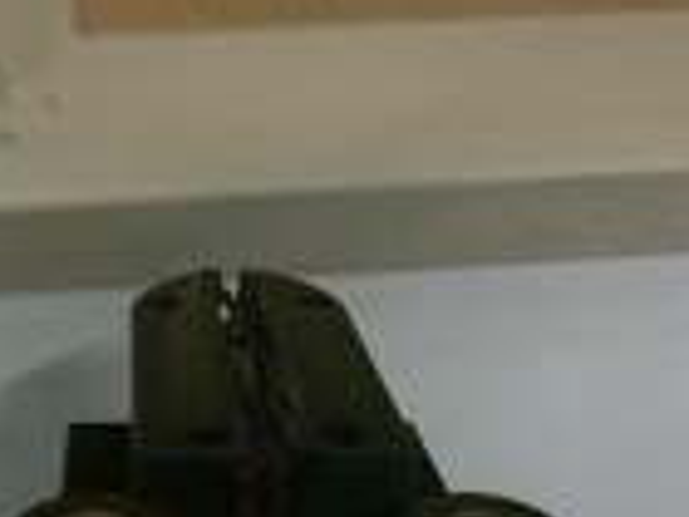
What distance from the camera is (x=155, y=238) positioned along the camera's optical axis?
128 mm

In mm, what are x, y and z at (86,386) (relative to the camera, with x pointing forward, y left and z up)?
(122, 30, -15)

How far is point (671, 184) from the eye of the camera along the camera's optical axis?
5.50 inches

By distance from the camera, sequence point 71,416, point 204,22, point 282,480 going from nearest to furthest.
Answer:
point 282,480
point 71,416
point 204,22

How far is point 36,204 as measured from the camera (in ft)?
0.395

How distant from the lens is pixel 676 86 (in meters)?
0.148

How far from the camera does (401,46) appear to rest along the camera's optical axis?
0.147 m

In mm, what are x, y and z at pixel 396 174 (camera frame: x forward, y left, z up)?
(131, -5, 10)

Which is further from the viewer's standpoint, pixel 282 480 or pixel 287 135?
pixel 287 135

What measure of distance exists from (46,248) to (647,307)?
7.5 centimetres

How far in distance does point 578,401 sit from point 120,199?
5.9 centimetres

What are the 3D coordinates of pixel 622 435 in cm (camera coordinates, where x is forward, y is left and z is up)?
(13.3, -3.2, -2.1)

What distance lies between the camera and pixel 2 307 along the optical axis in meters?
0.125

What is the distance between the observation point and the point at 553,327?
13.9 cm

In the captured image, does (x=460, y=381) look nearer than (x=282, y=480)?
No

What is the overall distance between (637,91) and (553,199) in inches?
0.81

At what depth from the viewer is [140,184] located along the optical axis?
0.409 ft

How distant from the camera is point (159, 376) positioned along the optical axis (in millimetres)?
83

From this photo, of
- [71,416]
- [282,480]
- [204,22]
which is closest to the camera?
[282,480]

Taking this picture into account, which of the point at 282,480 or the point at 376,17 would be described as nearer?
the point at 282,480

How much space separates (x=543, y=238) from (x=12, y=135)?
0.067 meters

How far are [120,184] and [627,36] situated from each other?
7.2 cm
